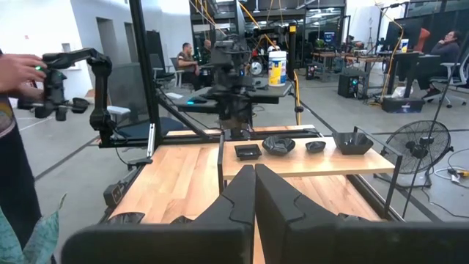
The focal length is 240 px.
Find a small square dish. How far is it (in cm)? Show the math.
Pixel: (248, 151)
Endpoints: (236, 153), (260, 151)
Apparent size = √((260 − 236)² + (153 − 151)²) = 24 px
True size ≈ 6.1 cm
Depth = focal length × true size ÷ apparent size = 240 × 6.1 ÷ 24 = 61.0 cm
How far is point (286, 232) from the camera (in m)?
0.062
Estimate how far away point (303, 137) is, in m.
1.070
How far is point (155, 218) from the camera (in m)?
0.626
